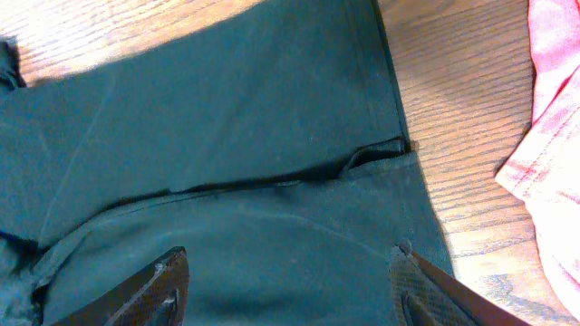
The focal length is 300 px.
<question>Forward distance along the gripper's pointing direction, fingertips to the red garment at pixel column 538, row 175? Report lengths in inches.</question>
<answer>Roughly 3.6 inches</answer>
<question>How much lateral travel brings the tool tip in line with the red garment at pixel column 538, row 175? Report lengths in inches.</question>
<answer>Right: 6.1 inches</answer>
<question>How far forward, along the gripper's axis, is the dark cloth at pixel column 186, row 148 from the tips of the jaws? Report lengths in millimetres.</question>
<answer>Roughly 171 millimetres</answer>
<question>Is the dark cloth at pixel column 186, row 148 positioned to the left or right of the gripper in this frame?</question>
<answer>Left</answer>
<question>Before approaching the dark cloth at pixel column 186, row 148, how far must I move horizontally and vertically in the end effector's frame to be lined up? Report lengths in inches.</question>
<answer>Left: 3.6 inches, down: 1.0 inches</answer>
